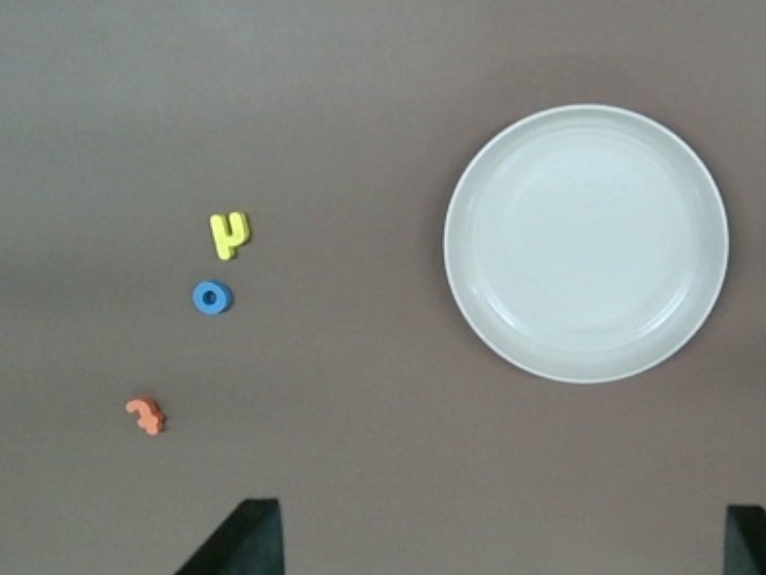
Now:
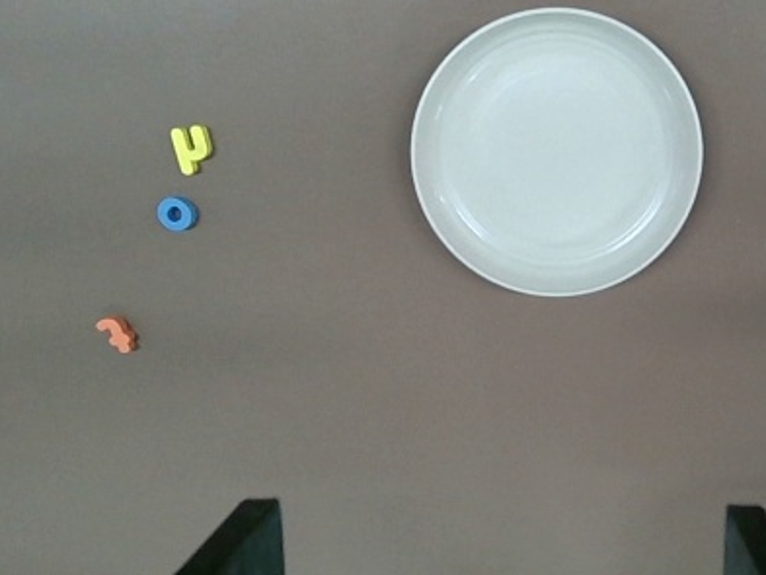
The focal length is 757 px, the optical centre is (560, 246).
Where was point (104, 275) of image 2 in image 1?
[136, 357]
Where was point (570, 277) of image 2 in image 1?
[597, 364]
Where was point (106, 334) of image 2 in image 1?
[135, 415]
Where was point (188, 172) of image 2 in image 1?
[224, 257]
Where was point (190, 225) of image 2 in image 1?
[224, 308]
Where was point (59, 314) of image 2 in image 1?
[89, 396]
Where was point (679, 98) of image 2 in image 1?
[705, 191]
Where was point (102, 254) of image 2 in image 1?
[136, 336]
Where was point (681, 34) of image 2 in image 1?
[706, 128]
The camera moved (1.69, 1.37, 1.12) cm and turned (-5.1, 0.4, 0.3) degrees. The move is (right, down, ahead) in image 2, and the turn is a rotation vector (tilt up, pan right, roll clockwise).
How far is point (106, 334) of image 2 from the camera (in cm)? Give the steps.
Same point in image 1: (135, 415)
Lens distortion: small
With the camera's turn undone = (135, 415) rotated by (5.1, -0.4, -0.3) degrees = (136, 348)
Disparity in x = 136 − 106 = 30 px
Pixels from centre = 136 − 560 = -424 px
Depth = (focal length × move right − pixels from centre × move ahead) / disparity = (757 × 1.69 − (-424) × 1.12) / 30 = (1279.33 − (-474.88)) / 30 = 1754.21 / 30 = 58.5 cm
